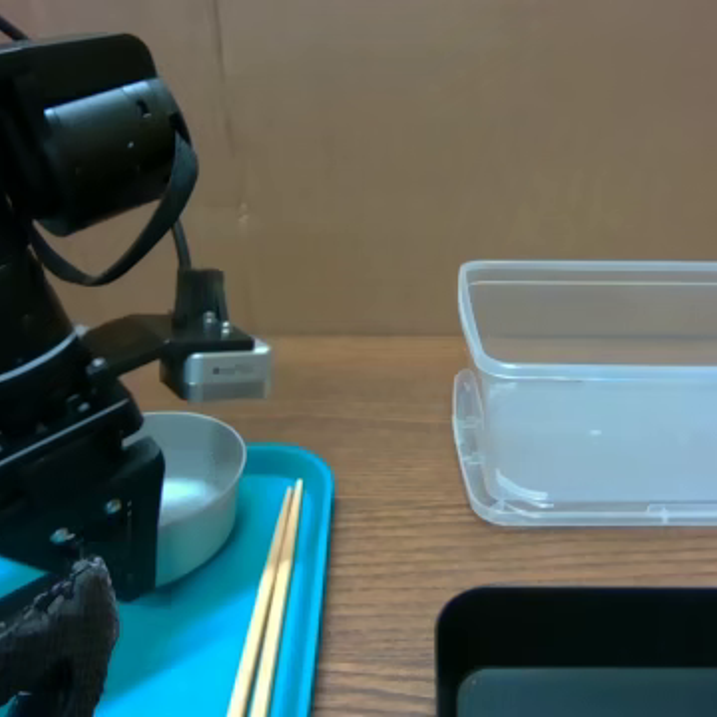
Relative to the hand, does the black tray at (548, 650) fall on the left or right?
Right
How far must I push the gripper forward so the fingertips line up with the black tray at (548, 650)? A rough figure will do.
14 centimetres
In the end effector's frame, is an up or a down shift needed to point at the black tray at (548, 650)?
Down
